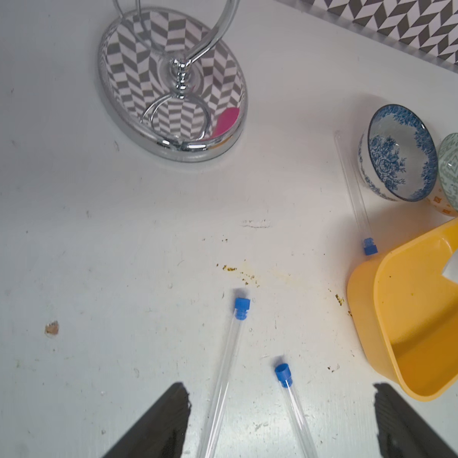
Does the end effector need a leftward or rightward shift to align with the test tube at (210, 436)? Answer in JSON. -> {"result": "left"}
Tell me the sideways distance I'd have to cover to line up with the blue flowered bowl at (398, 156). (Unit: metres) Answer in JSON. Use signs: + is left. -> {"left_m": -0.197}
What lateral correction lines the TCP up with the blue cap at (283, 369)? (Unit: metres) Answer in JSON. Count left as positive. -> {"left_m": -0.023}
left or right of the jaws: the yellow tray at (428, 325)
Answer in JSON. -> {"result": "right"}
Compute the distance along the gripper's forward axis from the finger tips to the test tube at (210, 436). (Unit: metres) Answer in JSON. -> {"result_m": 0.083}
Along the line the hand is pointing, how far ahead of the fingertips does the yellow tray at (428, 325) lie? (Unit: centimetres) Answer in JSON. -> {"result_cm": 22.2}
